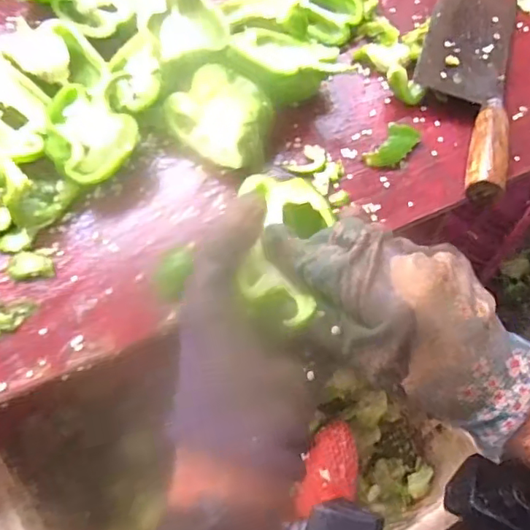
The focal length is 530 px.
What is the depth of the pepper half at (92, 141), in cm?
41.8
